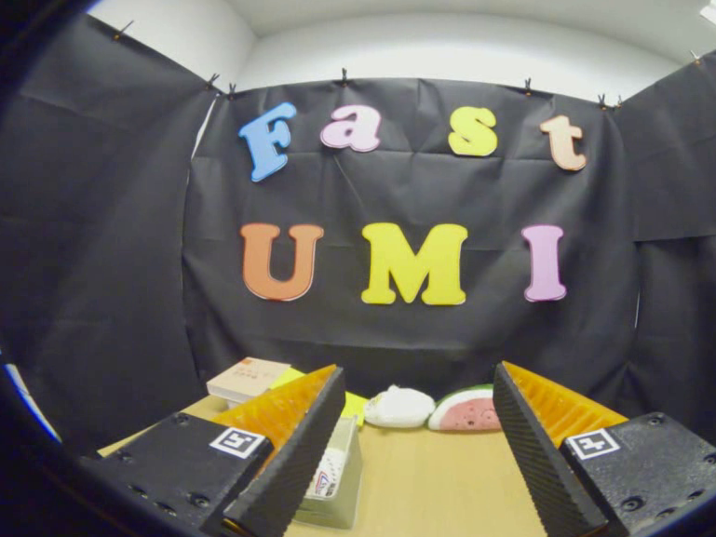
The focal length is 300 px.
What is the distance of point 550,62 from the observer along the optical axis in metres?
0.92

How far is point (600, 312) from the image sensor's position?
798 millimetres

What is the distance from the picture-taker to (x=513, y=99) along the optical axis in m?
0.93

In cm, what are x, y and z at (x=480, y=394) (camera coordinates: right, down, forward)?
(28.6, 36.9, 64.4)

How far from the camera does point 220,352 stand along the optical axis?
3.529ft

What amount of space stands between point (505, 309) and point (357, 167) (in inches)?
29.87

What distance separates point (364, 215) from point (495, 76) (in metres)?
0.95

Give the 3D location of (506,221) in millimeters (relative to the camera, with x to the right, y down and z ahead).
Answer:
(495, -183, 914)

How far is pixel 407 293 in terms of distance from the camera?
37.87 inches

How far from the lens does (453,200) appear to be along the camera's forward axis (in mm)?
950

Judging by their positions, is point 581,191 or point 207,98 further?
point 207,98

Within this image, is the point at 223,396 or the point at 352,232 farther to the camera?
the point at 352,232

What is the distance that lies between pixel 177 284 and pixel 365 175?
0.93 metres

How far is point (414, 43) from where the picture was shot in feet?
3.47

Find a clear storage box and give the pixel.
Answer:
(336, 481)

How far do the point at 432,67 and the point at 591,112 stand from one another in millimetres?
775

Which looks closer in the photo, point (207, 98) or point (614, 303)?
point (614, 303)

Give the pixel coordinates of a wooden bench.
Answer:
(425, 495)

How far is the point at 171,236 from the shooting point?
1.10 metres
